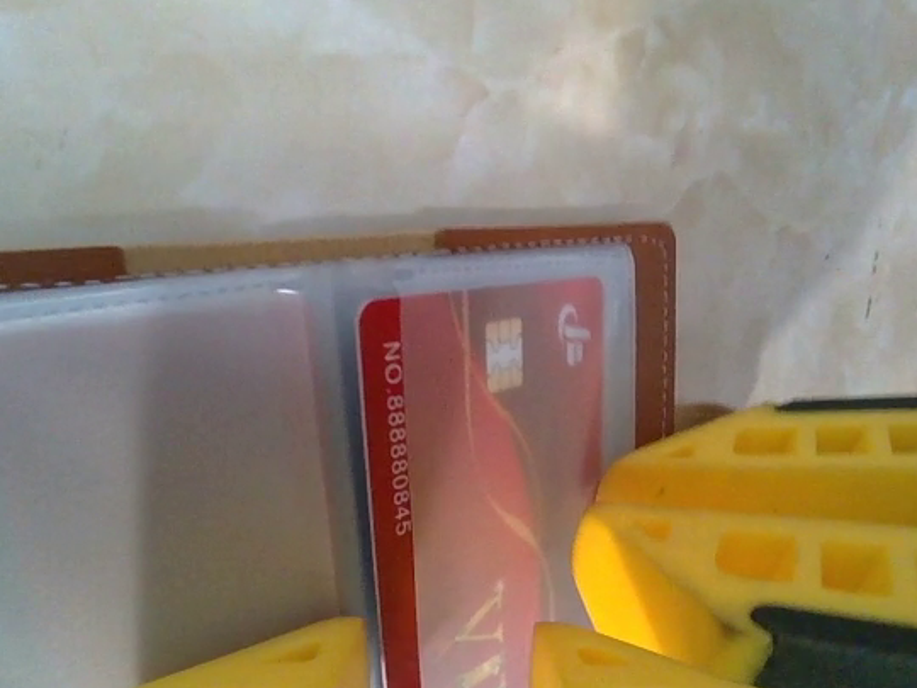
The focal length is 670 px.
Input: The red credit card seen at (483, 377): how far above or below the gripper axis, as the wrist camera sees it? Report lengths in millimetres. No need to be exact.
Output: 31 millimetres up in the wrist view.
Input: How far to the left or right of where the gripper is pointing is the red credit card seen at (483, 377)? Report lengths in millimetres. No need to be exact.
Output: Maybe 5 millimetres right.
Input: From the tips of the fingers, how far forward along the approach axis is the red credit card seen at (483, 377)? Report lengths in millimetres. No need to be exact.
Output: That'd be 25 millimetres.
